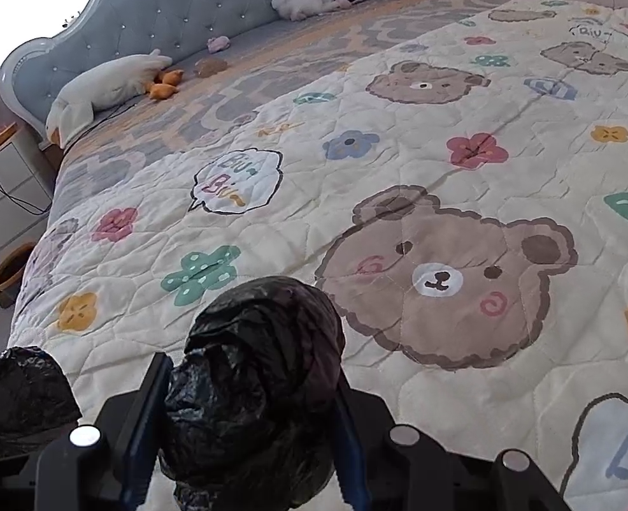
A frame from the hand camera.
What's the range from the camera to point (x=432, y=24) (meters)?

1.097

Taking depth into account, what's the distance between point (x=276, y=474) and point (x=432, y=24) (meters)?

1.363

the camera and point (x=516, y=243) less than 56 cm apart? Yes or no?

Yes

